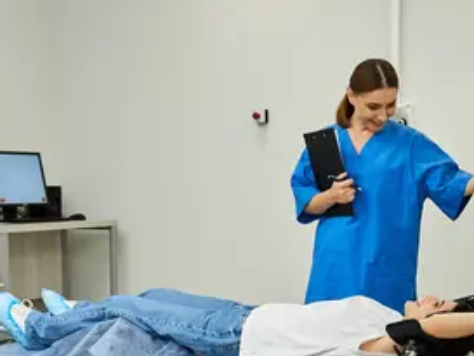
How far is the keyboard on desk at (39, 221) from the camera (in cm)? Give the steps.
Edges: (3, 221), (66, 220)
Actual size ≈ 33.6 cm
Size in the image = sqrt((66 - 3)^2 + (221 - 220)^2) = 63 px
Focal length ≈ 860 px
Depth = focal length * actual size / size in the image = 860 * 33.6 / 63 = 458.7 cm
